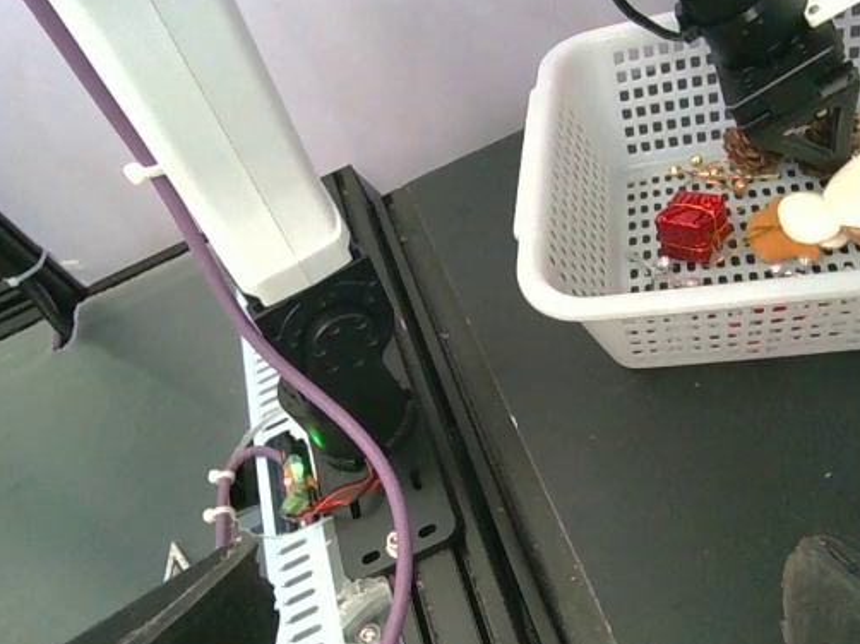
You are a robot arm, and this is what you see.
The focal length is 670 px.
Question: Would you say the red gift box at pixel [694, 228] is wider than 0.1m? Return a boolean.
Answer: False

Question: Give me the depth of the brown pine cone at pixel [747, 160]. Answer in a sentence.
Answer: The brown pine cone at pixel [747, 160] sits 0.455m from the camera.

Question: depth from camera for the red gift box at pixel [694, 228]
Answer in a sentence.
Answer: Seen from the camera, the red gift box at pixel [694, 228] lies at a depth of 0.431m.

